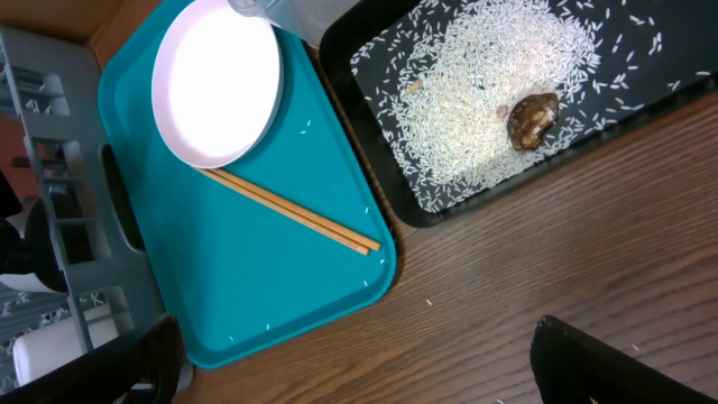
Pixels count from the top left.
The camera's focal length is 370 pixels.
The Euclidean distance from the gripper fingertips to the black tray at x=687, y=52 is 287mm.
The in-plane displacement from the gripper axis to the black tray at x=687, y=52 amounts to 213mm right and 61mm up.
